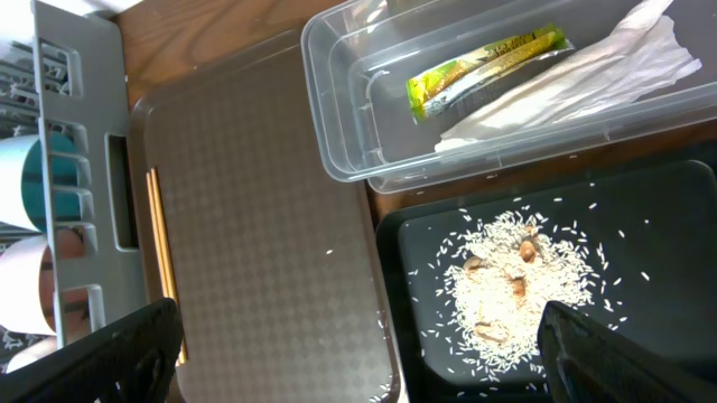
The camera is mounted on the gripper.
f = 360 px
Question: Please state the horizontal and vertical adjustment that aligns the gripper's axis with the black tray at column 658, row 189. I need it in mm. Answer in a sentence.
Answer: It's 233 millimeters right and 37 millimeters down in the gripper's frame.

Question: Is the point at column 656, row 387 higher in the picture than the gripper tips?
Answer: No.

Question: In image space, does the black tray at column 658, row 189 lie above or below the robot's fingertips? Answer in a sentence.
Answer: The black tray at column 658, row 189 appears above the robot's fingertips in the camera image.

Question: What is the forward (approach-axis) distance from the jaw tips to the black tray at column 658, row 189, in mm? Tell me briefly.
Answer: Looks like 186 millimeters.

